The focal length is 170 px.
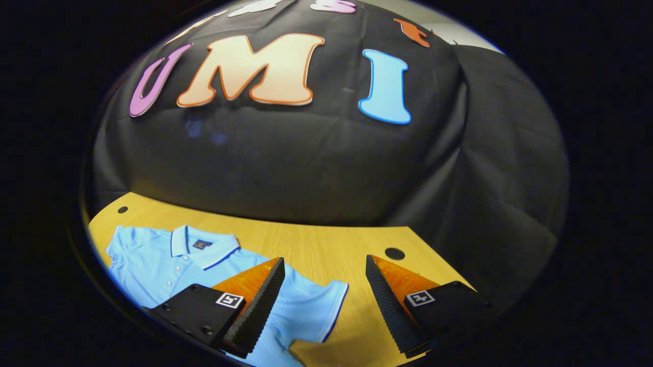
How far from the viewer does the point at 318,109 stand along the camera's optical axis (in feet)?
1.089

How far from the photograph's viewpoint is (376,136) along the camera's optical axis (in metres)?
0.385

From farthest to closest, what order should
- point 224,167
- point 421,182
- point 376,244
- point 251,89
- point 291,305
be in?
point 421,182
point 376,244
point 224,167
point 251,89
point 291,305

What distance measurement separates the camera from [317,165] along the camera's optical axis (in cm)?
38.1

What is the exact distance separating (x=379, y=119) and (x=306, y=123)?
0.187 meters

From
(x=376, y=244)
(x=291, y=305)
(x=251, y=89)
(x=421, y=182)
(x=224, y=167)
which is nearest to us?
(x=291, y=305)

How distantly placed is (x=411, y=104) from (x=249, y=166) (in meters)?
0.484

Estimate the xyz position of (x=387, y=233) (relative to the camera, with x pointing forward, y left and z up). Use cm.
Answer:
(43.3, -17.5, -15.0)

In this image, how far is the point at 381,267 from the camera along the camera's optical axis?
111 mm

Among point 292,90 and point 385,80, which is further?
point 385,80

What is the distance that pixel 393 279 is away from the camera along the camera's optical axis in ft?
0.301

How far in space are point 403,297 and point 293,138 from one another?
0.361 metres

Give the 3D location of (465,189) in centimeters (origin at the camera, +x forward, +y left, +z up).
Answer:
(50.0, -57.9, -0.9)

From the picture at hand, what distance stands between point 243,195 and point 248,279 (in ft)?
1.060

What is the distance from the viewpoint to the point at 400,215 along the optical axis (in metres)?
0.522

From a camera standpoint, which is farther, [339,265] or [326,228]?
[326,228]

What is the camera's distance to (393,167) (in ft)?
1.418

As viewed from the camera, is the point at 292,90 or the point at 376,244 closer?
the point at 292,90

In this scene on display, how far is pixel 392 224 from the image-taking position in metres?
0.526

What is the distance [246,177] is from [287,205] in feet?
0.427

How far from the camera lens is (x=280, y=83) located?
288 mm

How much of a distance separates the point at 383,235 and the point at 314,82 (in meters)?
0.485

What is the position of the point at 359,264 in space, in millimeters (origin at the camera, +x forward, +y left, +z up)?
(298, -68, -180)
